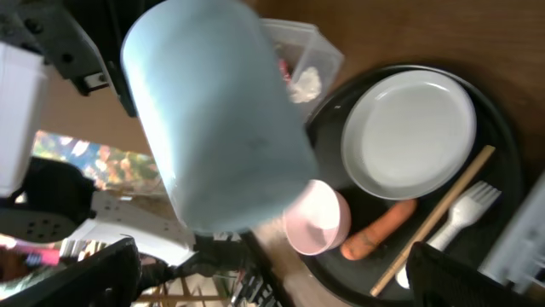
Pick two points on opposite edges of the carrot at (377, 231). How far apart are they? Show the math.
Physical size ≈ 12.3 cm
Opposite edges: (345, 256), (416, 203)
Apparent size = √((416 − 345)² + (256 − 203)²) = 89 px
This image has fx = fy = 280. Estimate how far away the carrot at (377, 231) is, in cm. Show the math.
Distance from the camera = focal length × physical size / apparent size = 280 × 12.3 / 89 = 38.7 cm
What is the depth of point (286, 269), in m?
0.524
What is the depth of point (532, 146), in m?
0.290
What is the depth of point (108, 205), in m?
0.403
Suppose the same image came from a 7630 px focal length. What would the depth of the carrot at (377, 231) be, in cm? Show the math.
Distance from the camera = focal length × physical size / apparent size = 7630 × 12.3 / 89 = 1054.5 cm
